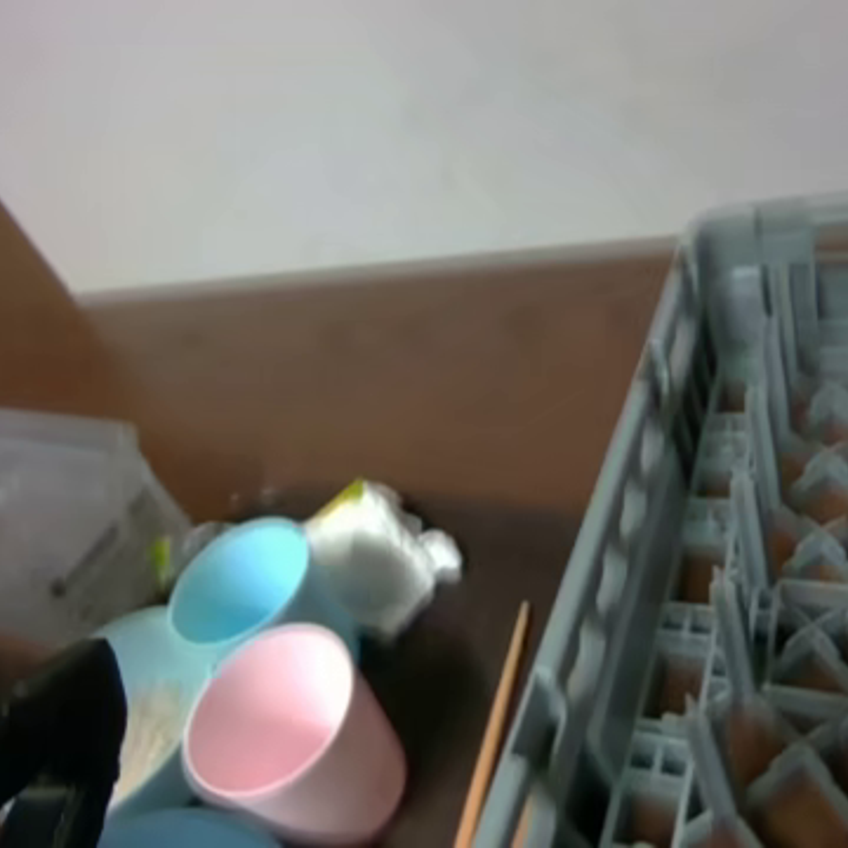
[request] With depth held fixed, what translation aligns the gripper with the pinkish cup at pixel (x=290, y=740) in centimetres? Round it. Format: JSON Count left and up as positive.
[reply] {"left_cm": 10, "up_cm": -20}
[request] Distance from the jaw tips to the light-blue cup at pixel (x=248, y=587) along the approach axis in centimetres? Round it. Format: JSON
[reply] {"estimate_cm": 26}
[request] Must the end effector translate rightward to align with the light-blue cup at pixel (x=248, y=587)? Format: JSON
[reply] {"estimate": false}
